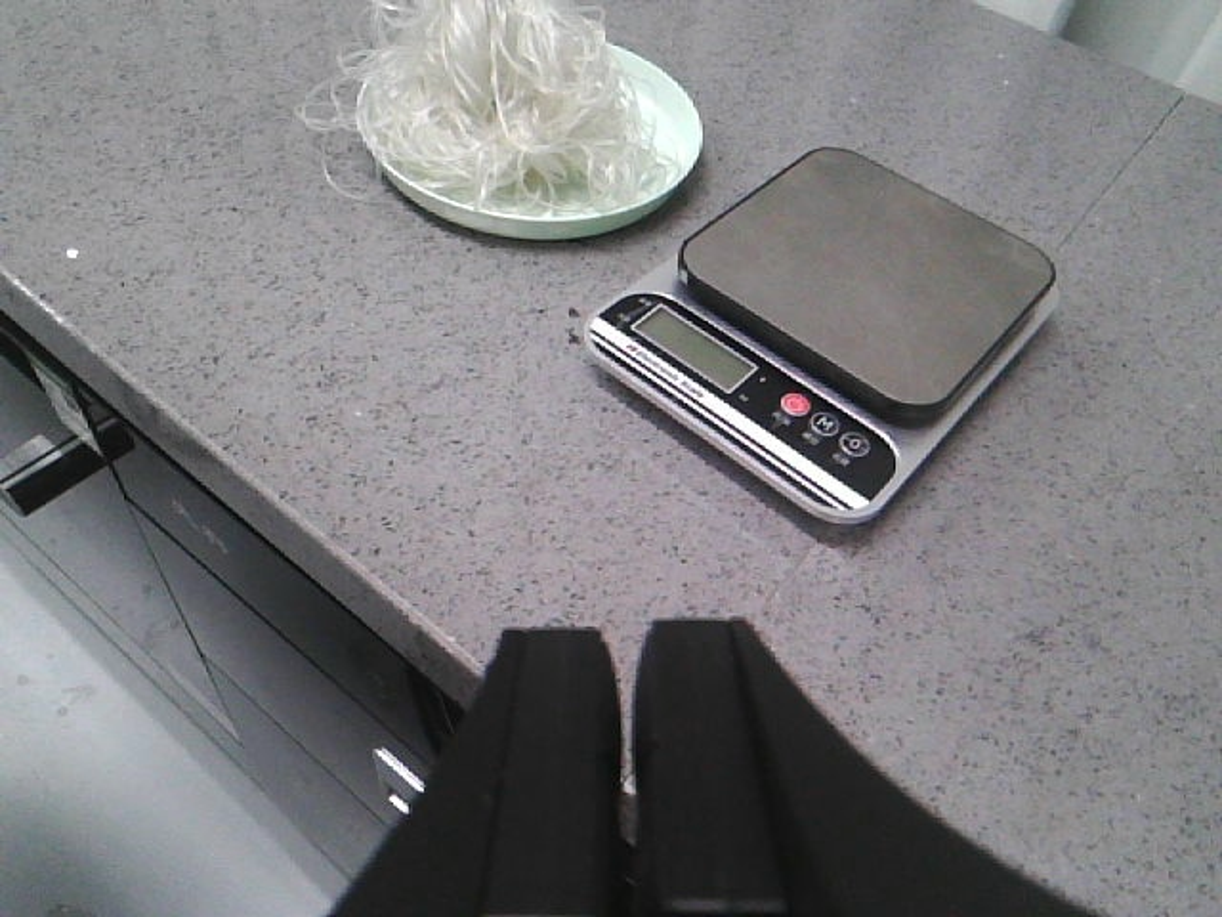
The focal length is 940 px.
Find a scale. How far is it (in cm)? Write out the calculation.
Position in the image: (829, 325)
Opposite edges: (717, 218), (954, 423)
Size in pixels = √((954 - 717)² + (423 - 218)²) = 313 px
Actual size ≈ 14.1 cm
Depth = focal length × actual size / size in pixels = 940 × 14.1 / 313 = 42.3 cm
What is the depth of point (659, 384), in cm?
38.9
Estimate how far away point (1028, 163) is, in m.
0.570
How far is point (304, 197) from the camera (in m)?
0.473
